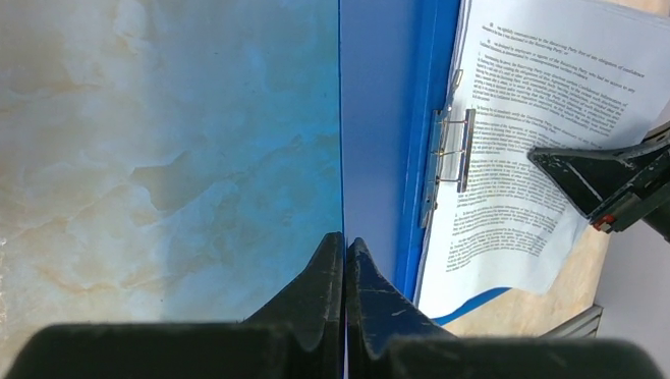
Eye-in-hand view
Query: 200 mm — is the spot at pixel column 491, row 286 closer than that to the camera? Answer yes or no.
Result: no
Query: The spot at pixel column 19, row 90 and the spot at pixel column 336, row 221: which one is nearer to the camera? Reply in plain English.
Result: Pretty sure it's the spot at pixel column 19, row 90.
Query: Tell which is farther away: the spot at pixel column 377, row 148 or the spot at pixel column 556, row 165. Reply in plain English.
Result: It's the spot at pixel column 556, row 165.
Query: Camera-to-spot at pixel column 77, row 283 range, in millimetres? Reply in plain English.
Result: That's 208 mm.
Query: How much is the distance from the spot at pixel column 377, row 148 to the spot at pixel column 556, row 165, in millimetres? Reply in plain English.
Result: My estimate is 197 mm.
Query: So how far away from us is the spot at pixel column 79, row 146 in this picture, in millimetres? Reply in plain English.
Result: About 196 mm.
